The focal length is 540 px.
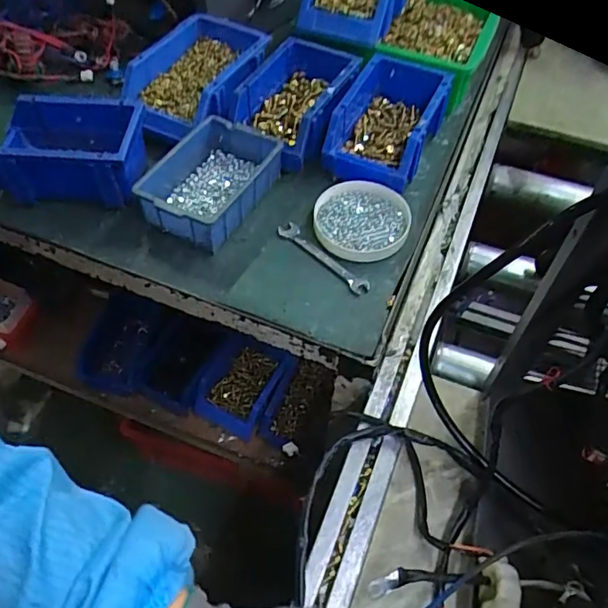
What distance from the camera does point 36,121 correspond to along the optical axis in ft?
2.095

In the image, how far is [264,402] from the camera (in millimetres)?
864

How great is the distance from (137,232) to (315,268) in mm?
198

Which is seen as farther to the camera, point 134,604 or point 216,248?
point 216,248

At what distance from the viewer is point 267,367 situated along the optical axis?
0.948m

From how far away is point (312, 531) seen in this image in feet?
1.417

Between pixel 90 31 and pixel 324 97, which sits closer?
pixel 324 97

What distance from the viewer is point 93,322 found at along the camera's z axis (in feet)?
3.349

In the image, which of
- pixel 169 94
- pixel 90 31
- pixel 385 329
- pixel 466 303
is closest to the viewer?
pixel 385 329

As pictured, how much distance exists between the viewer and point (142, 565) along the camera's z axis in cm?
29.2

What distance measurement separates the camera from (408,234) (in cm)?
60.6

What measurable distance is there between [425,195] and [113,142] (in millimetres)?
374

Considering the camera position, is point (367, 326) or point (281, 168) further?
point (281, 168)

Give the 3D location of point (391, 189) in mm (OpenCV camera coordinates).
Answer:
(100, -132, 629)

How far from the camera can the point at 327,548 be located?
43.2cm

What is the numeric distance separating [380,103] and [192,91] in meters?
0.241

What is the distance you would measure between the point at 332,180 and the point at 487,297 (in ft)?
1.404

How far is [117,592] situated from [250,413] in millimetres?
586

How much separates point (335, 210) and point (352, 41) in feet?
0.773

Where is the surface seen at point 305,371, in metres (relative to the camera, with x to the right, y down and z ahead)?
(0.003, 0.113, 0.905)

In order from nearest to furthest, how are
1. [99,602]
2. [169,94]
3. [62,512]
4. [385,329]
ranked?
[99,602], [62,512], [385,329], [169,94]

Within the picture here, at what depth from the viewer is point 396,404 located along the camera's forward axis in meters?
0.514

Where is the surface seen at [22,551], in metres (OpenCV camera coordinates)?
(-0.149, 0.131, 0.288)
